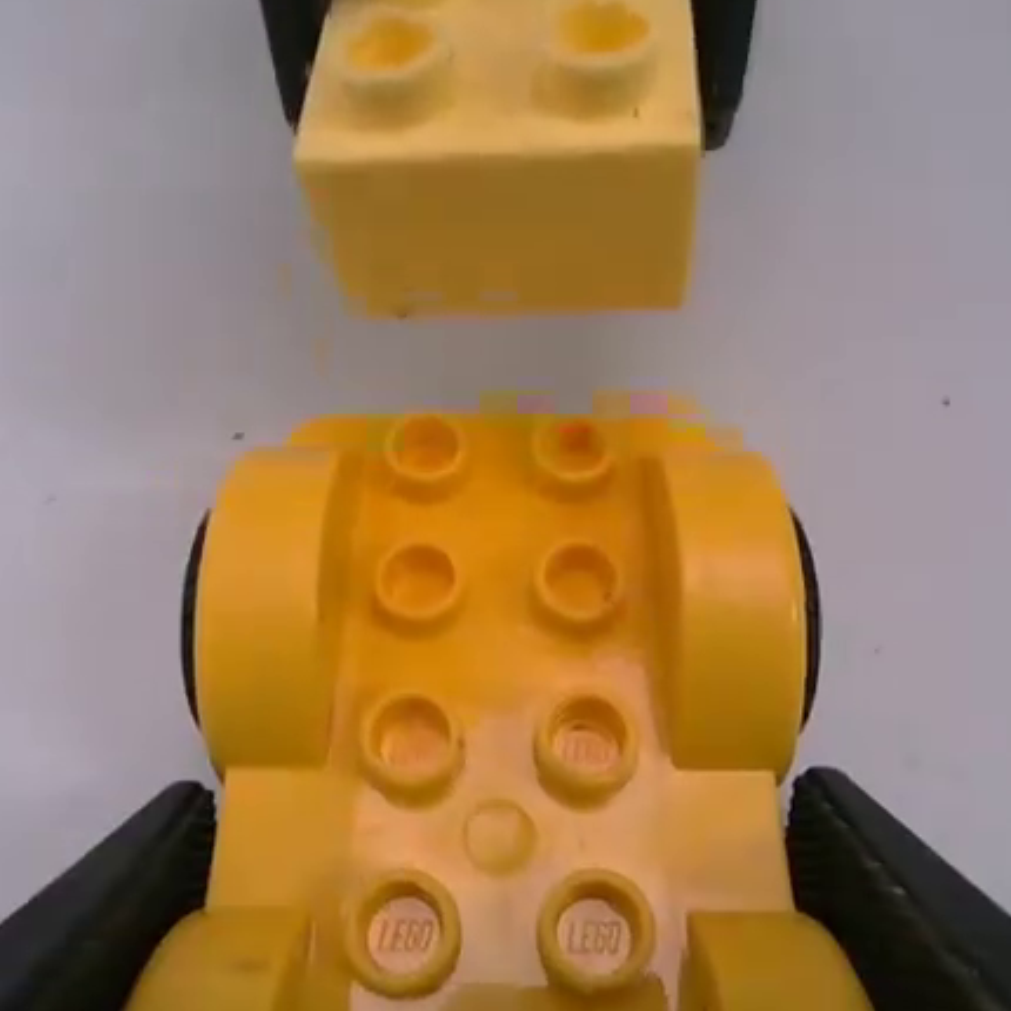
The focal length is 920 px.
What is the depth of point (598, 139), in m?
0.071
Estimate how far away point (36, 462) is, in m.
0.130
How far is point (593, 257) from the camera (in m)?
0.081
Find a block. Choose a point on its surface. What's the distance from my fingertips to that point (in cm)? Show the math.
Where the fingertips would meet: at (504, 831), depth ≈ 9.5 cm
Block: at (504, 205), depth ≈ 7.6 cm
Forward = object depth − fingertip depth = 7.6 − 9.5 = -1.9 cm
Right of the fingertips ≈ 0.0 cm
Down from the fingertips ≈ -5.9 cm
Distance = √(forward² + right² + down²) = √((-1.9)² + 0.0² + (-5.9)²) = 6.2 cm
